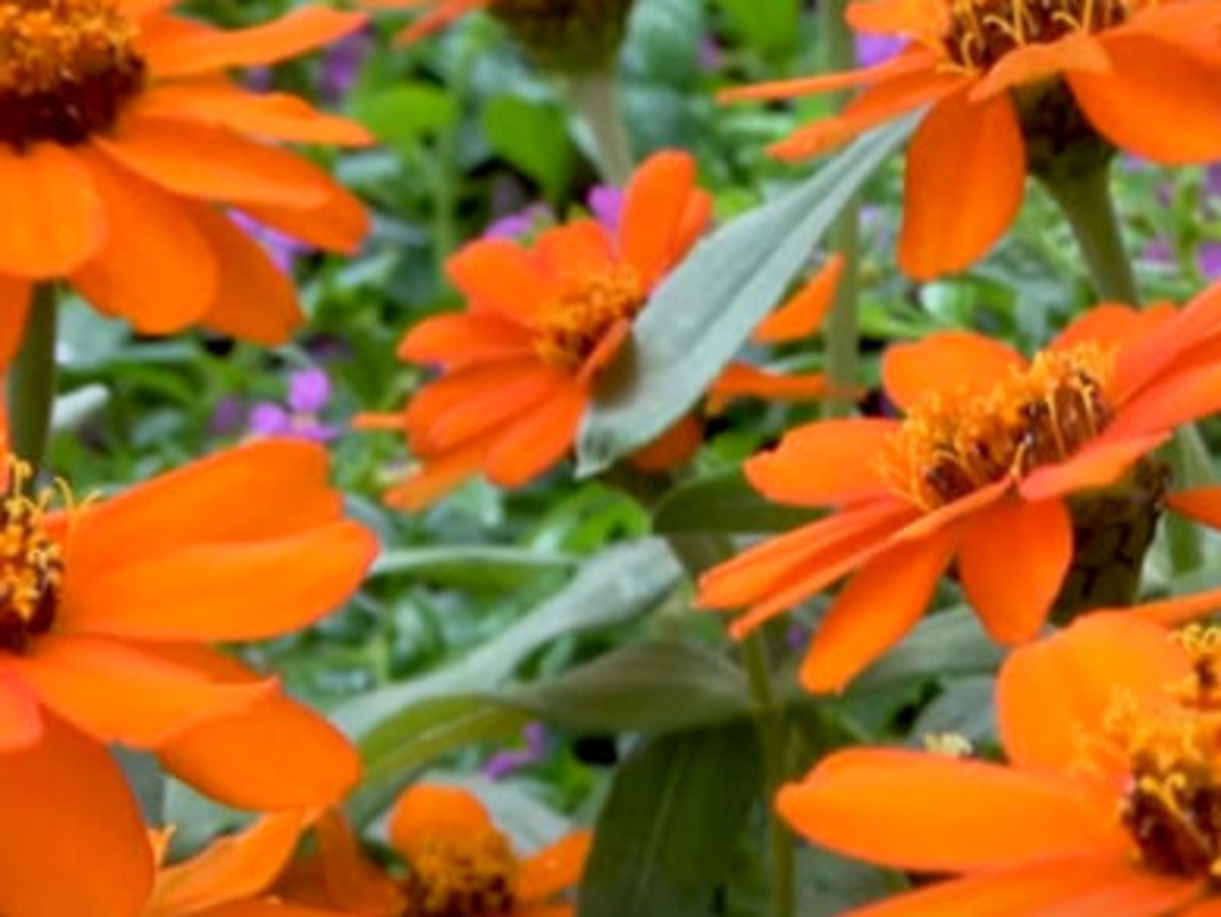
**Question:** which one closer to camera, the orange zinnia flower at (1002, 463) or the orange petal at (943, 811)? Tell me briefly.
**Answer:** Closer: the orange petal

